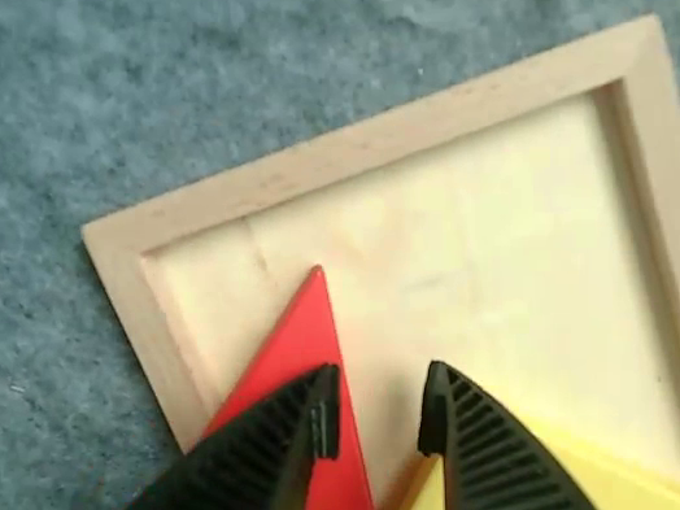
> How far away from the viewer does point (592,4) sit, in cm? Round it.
12 cm
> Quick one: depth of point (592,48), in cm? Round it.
11 cm
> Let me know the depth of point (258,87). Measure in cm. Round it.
12 cm
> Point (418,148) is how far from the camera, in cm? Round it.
12 cm
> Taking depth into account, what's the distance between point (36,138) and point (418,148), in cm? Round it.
8 cm
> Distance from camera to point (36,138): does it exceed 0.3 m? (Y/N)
N
